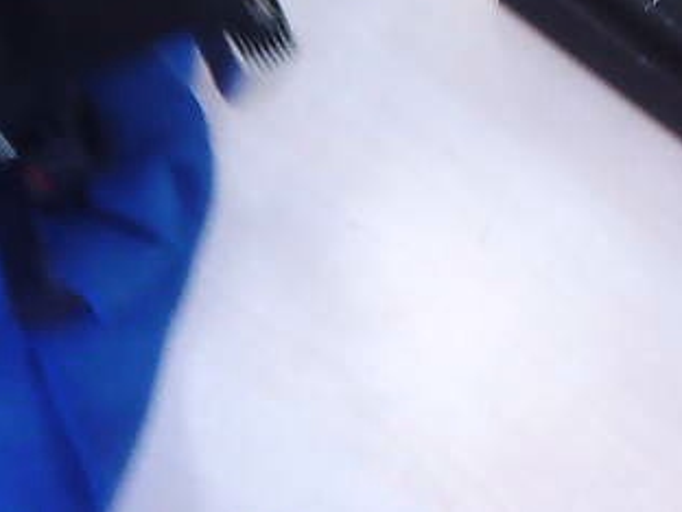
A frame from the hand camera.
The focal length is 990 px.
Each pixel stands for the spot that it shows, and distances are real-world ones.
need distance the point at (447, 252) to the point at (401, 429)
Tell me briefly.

Approximately 0.080 m.

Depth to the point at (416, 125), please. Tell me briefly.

0.454 m.

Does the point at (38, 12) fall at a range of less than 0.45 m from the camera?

yep

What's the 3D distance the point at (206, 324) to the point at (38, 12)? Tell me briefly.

approx 0.175 m

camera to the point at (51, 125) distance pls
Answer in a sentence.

It's 0.292 m away.

